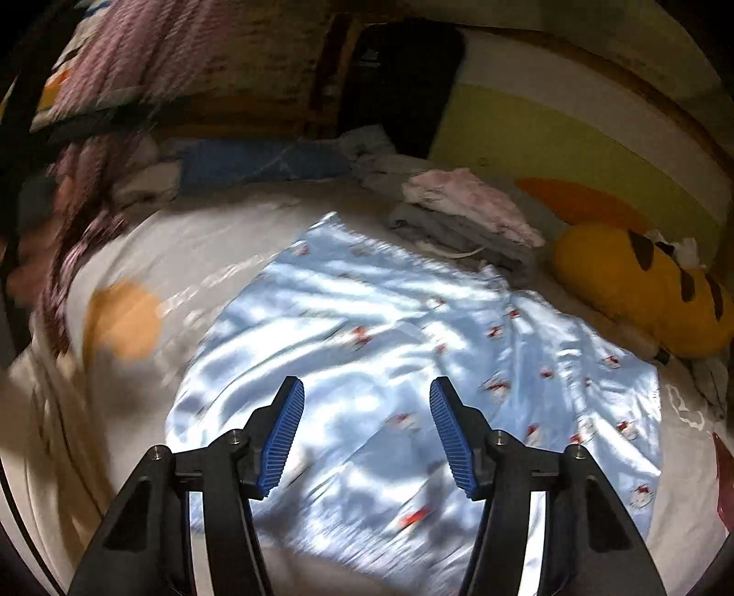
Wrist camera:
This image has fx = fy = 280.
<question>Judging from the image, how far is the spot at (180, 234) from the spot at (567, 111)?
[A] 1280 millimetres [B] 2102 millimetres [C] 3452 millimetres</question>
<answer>[A] 1280 millimetres</answer>
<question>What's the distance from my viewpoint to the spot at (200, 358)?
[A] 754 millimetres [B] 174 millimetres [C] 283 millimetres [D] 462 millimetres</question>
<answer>[B] 174 millimetres</answer>
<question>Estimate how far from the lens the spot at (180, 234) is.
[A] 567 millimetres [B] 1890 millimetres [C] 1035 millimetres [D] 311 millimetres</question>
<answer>[D] 311 millimetres</answer>
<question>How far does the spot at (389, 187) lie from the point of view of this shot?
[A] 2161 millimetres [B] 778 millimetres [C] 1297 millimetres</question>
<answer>[B] 778 millimetres</answer>
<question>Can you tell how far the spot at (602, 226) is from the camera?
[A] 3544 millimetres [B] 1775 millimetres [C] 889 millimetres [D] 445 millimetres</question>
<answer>[D] 445 millimetres</answer>
